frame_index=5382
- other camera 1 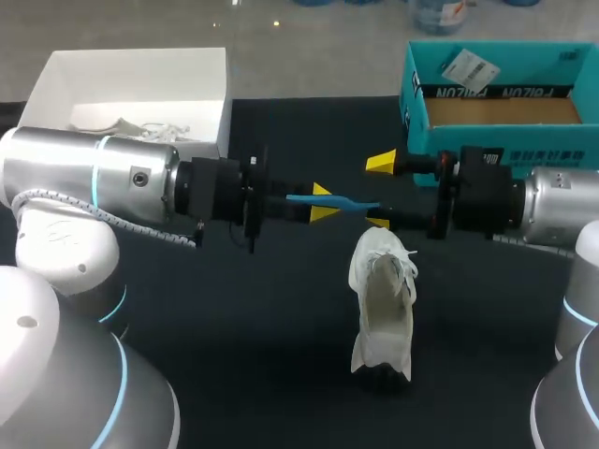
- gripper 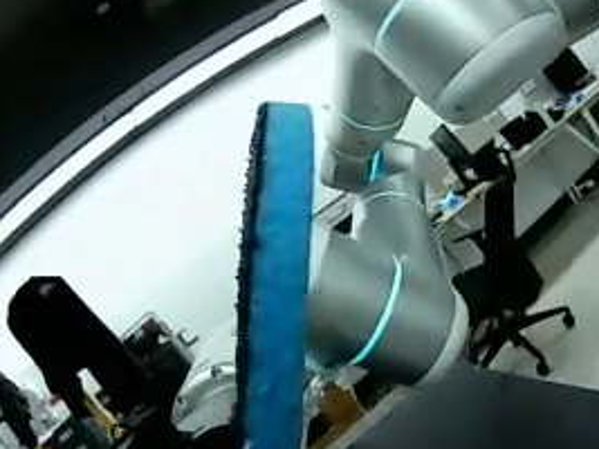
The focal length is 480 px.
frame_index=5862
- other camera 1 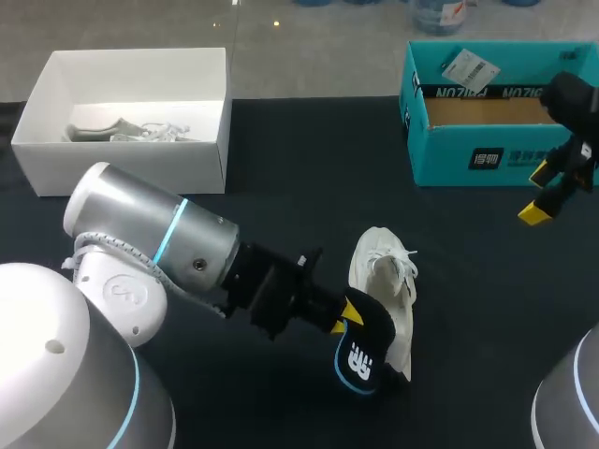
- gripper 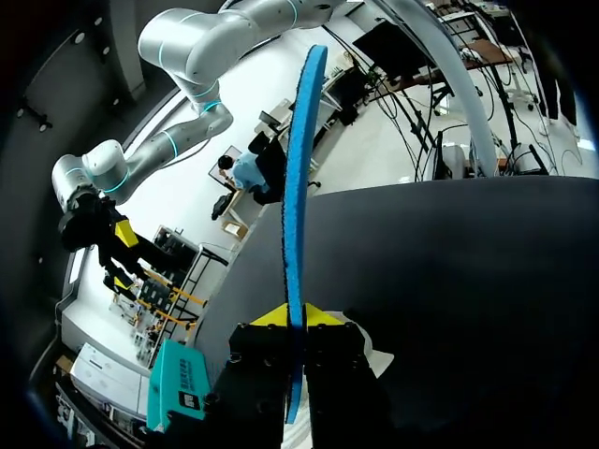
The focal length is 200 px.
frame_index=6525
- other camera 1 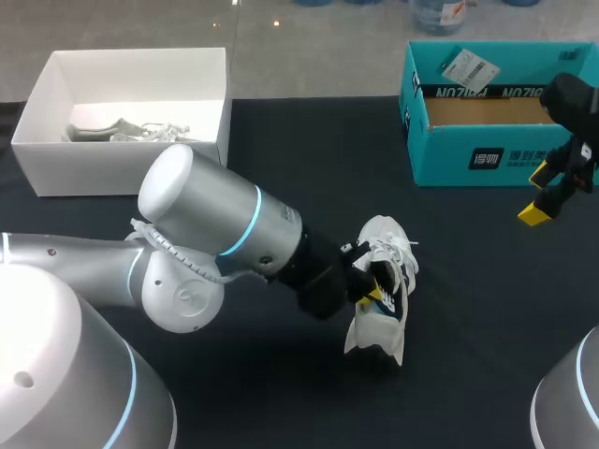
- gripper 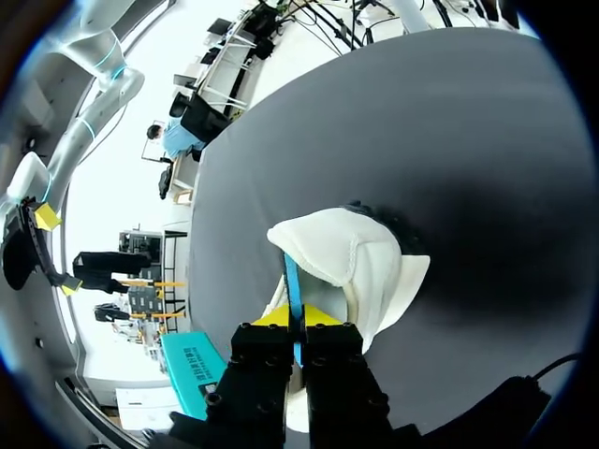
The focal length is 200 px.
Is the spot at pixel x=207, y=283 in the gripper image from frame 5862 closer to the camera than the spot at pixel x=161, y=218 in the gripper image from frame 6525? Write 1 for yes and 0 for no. 0
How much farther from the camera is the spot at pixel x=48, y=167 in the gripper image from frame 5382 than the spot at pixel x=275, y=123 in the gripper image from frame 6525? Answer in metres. 2.39 m
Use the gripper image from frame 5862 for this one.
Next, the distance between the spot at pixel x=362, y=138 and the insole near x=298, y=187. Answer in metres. 2.77 m
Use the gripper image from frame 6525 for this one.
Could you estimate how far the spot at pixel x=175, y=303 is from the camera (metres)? 2.63 m
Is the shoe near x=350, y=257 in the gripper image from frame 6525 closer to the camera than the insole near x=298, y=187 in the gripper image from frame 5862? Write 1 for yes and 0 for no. 0
